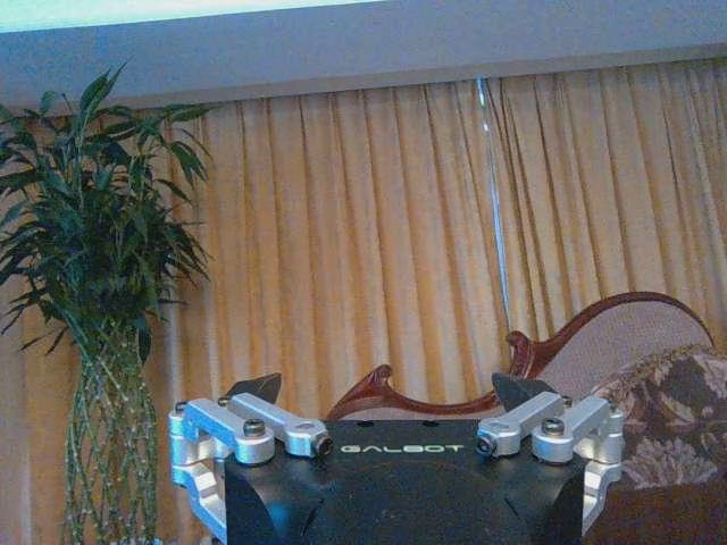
Of point (506,57) and point (366,380), which sits deeper in the scene?
=> point (506,57)
Please tell me the depth of point (261,358) as seen from the camera. In m, please. A rough figure will do. Number only.
=> 2.3
Estimate the distance from the camera to point (475,94). In m, please. A rough figure will do. Number only.
=> 2.5
How far back from the lens is point (217,109)? In m, please. A rough figure will do. Number only.
=> 2.4
